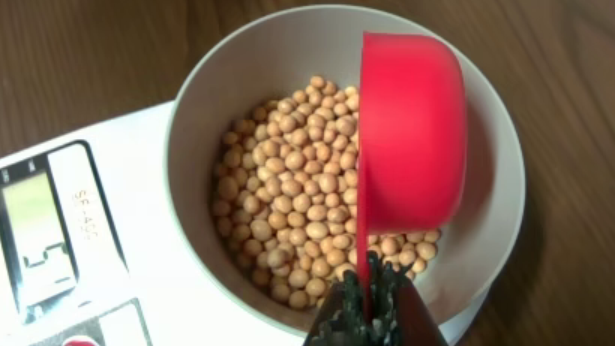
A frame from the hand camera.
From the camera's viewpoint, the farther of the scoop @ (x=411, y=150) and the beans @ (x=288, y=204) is the beans.
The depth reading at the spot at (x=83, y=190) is 21.4 centimetres.
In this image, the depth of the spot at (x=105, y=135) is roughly 22.3 centimetres.
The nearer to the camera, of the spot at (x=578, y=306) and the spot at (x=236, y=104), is the spot at (x=236, y=104).
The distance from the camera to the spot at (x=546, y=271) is 23.8 centimetres.
